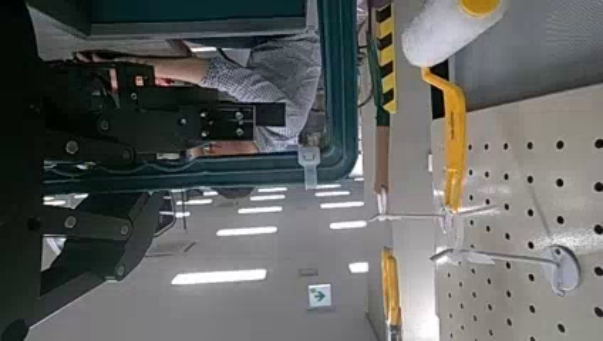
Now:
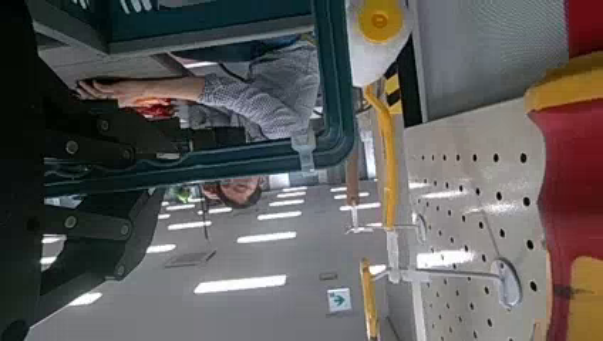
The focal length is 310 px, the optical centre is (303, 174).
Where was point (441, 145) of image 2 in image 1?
[483, 134]
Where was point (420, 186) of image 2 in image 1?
hidden
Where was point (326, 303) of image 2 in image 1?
[306, 298]
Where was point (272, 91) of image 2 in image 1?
[274, 80]
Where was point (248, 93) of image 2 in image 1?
[252, 79]
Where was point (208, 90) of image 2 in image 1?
[212, 73]
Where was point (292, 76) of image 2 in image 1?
[294, 66]
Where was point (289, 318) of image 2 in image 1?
[268, 313]
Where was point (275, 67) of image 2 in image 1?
[277, 56]
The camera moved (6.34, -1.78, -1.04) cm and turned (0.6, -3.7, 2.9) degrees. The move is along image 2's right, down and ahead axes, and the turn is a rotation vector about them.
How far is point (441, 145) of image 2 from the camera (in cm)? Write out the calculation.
Same point in image 1: (483, 134)
Lens distortion: small
Without the rotation = (483, 134) rotated by (-0.6, 3.7, -2.9) degrees = (508, 126)
Shift in x = 508 - 441 = 67 px
Pixels from centre = 508 - 303 = 205 px
Depth = (focal length * move right - pixels from centre * move ahead) / shift = (310 * 6.34 - 205 * (-1.04)) / 67 = (1965.4 - (-213.2)) / 67 = 2178.6 / 67 = 32.5 cm
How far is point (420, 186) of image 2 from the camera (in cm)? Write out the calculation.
Same point in image 1: hidden, so can't triangulate
Depth by eye ≈ 39.7 cm
